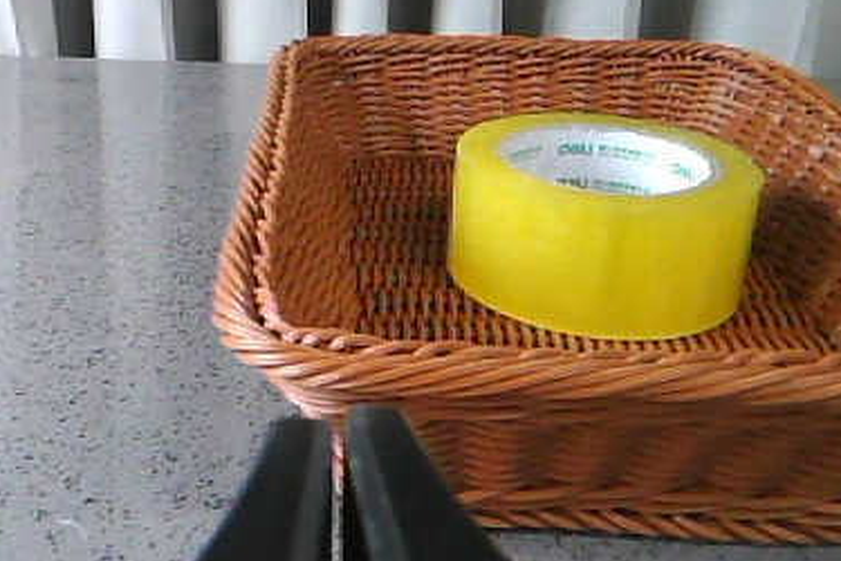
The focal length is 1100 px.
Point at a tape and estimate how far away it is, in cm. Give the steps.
Position in the image: (597, 225)
Opposite edges: (451, 207), (749, 244)
Span in the image = √((749 − 451)² + (244 − 207)²) = 300 px
Physical span ≈ 10.6 cm
Distance = focal length × physical span / span in the image = 1100 × 10.6 / 300 = 38.9 cm
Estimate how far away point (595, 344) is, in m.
0.379
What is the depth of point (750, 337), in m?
0.389
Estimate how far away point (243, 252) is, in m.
0.303
